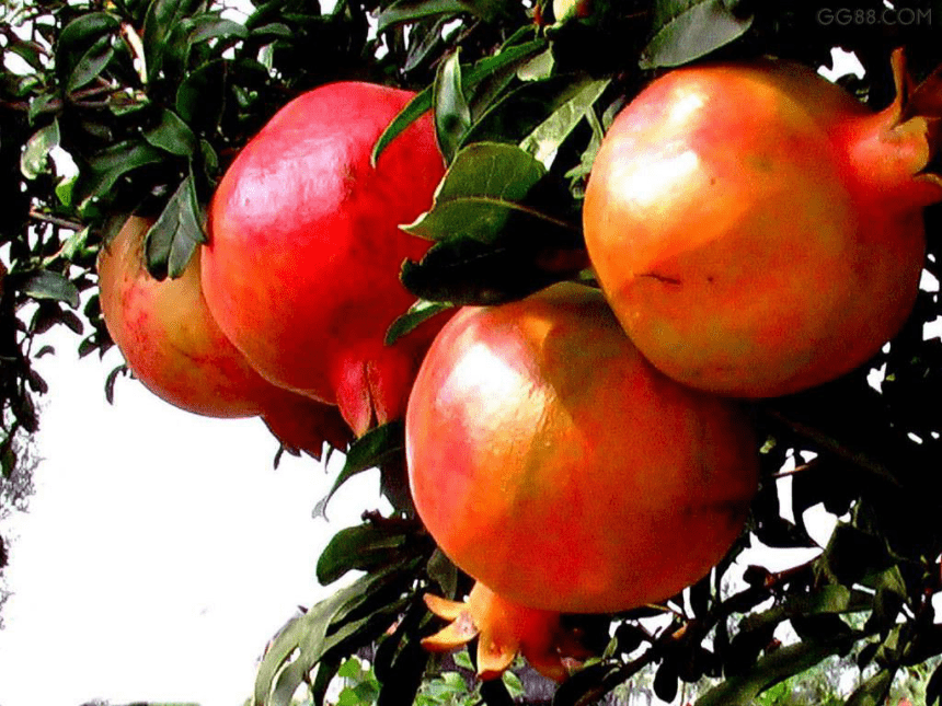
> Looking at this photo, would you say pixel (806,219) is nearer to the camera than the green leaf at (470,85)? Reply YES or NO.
YES
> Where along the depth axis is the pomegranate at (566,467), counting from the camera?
About 459 mm
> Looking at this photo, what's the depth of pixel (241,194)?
About 550 mm
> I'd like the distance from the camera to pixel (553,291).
About 491 mm
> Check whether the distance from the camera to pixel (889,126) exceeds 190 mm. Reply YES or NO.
YES
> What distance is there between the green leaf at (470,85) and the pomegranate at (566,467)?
About 124 mm
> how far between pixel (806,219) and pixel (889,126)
About 32 mm
